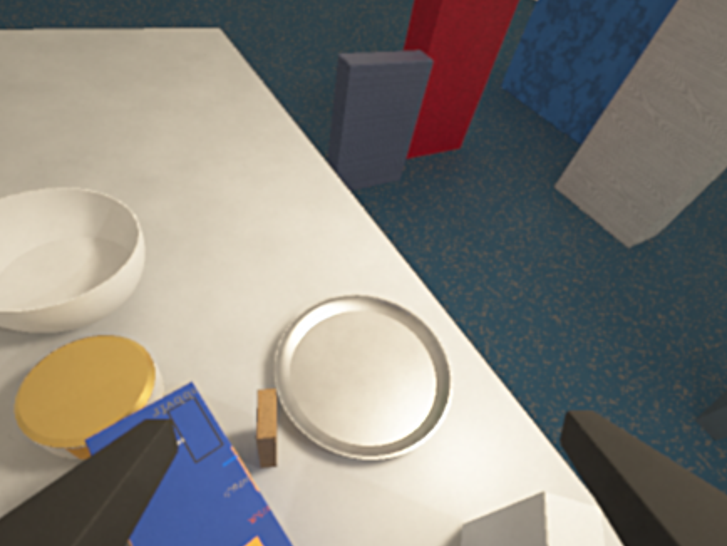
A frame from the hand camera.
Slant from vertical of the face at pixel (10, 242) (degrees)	24
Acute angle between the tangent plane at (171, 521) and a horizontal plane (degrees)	0
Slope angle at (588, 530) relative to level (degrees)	0
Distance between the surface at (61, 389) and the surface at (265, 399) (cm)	15
